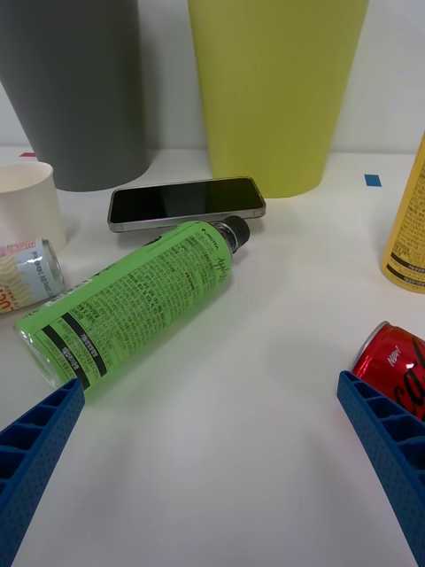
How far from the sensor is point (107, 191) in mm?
486

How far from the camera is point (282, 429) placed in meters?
0.214

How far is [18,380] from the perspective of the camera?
0.823ft

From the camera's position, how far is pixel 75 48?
375mm

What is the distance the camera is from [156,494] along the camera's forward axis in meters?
0.189

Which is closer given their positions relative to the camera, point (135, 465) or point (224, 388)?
point (135, 465)

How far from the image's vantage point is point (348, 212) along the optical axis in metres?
0.412

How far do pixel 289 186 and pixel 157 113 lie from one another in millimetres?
278

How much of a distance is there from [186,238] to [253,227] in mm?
147

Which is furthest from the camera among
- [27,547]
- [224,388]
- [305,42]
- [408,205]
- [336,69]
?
[336,69]

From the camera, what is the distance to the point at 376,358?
7.68 inches

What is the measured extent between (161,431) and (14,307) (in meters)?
0.176

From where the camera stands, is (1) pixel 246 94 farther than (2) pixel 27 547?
Yes

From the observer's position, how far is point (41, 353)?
7.81 inches

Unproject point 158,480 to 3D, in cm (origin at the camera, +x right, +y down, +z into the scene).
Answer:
(-3.0, 11.1, 19.5)

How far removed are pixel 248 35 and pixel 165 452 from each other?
1.190 ft

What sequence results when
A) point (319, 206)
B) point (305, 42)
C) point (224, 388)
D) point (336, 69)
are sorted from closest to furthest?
point (224, 388) < point (305, 42) < point (336, 69) < point (319, 206)

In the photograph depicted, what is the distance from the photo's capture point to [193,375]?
0.248 m

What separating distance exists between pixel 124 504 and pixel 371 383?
152mm

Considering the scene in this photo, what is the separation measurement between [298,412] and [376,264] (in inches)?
7.22

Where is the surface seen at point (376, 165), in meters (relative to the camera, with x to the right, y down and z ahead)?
(0.247, -0.178, 0.515)

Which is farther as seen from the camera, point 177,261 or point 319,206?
point 319,206

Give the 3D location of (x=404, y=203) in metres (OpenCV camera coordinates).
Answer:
(0.157, -0.066, 0.280)
